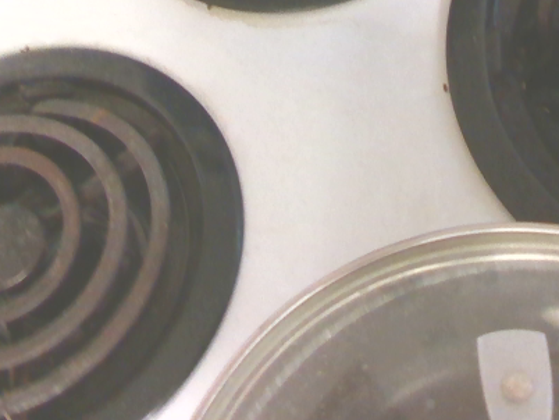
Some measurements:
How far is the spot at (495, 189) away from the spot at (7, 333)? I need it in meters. 0.192 m
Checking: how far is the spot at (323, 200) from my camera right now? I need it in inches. 13.0 in
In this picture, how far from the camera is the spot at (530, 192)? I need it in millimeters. 305 mm
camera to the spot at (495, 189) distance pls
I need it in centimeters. 31.1 cm
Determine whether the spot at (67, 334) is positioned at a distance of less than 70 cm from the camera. Yes
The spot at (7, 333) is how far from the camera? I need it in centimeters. 33.1 cm
